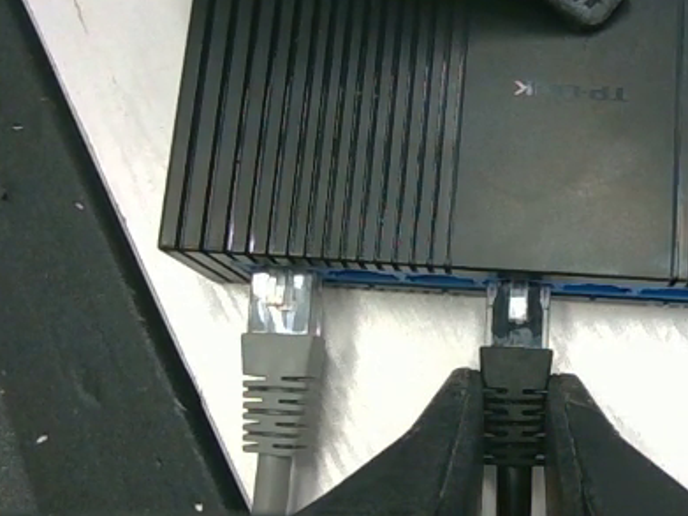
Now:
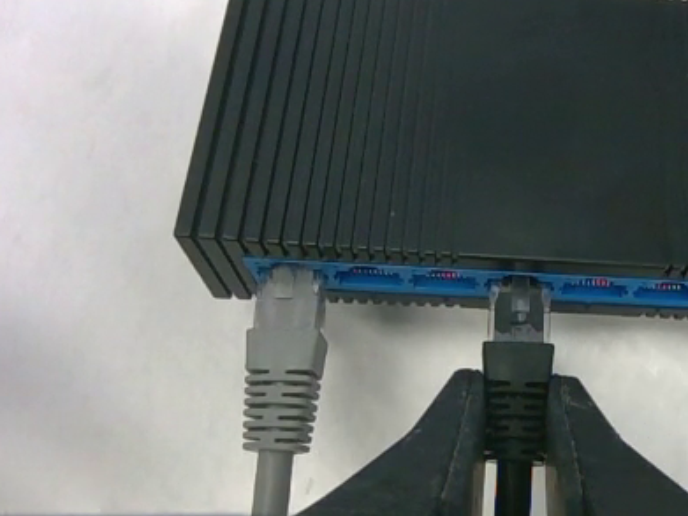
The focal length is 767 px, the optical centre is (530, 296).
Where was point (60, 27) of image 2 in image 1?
out of view
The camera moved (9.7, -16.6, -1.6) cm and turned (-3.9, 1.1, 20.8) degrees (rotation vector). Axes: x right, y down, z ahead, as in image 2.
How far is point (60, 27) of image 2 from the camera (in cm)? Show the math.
Match in image 1: out of view, so can't triangulate
Depth: about 19.6 cm
